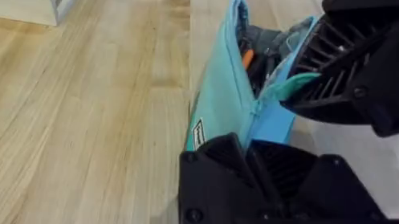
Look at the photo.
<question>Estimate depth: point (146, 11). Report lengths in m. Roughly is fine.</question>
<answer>0.44 metres</answer>
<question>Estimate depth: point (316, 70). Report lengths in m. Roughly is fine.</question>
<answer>0.19 metres</answer>
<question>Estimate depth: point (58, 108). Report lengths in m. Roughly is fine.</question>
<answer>0.30 metres</answer>
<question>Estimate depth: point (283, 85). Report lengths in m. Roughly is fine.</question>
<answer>0.19 metres</answer>
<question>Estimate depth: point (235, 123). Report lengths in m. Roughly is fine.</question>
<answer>0.20 metres</answer>
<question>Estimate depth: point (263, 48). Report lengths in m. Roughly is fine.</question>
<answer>0.36 metres</answer>
